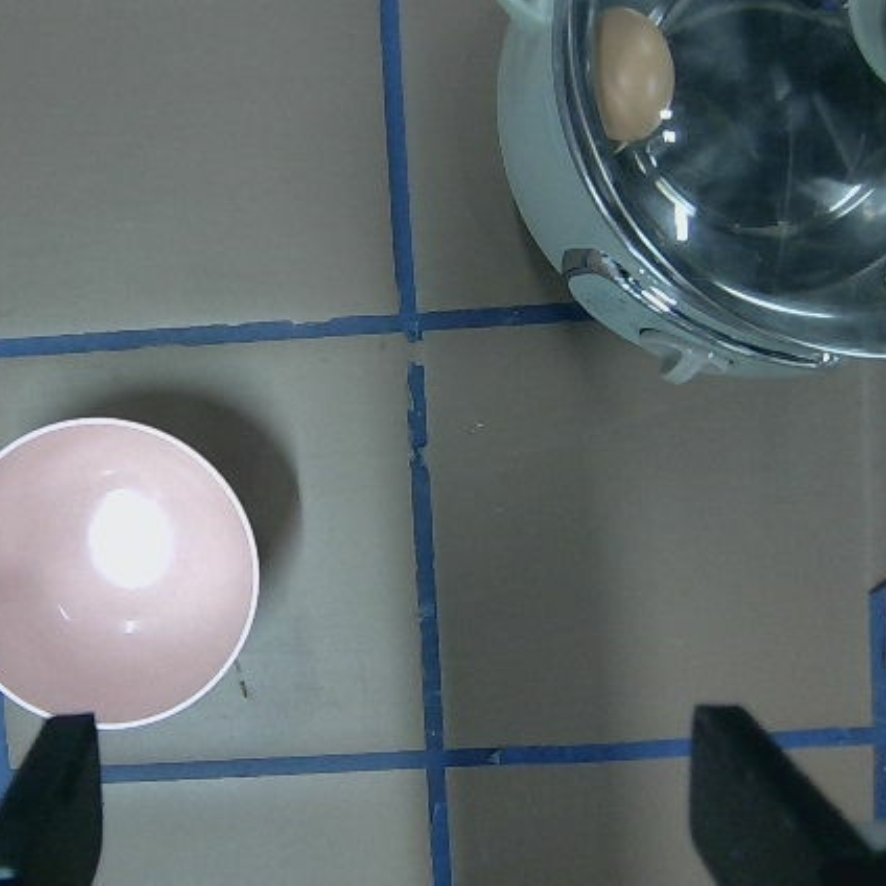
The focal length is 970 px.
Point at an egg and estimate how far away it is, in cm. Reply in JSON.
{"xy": [634, 61], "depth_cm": 42.6}
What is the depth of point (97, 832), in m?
0.14
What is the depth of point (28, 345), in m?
0.52
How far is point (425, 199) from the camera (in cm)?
50.8
